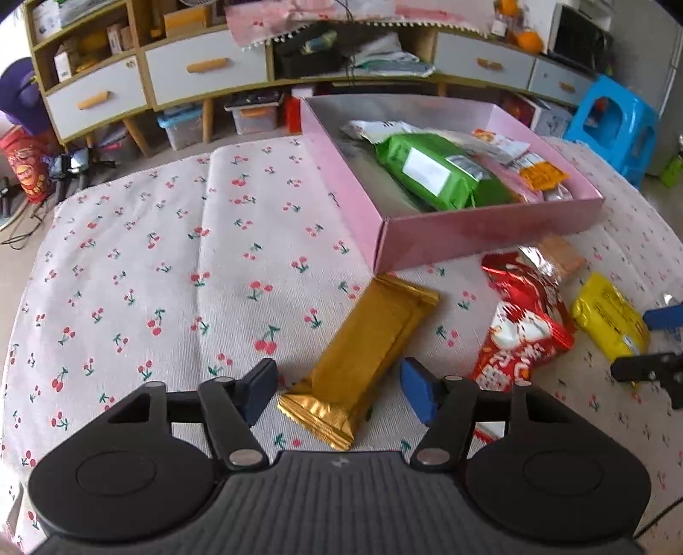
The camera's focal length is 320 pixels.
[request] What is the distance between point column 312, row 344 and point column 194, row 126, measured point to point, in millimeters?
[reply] 1043 mm.
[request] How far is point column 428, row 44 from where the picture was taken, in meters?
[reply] 0.808 m.
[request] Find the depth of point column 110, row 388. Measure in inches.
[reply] 5.8 in.
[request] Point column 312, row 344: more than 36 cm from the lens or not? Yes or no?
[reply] No.
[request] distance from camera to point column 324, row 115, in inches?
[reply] 11.2 in.
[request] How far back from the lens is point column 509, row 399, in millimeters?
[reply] 86 mm.
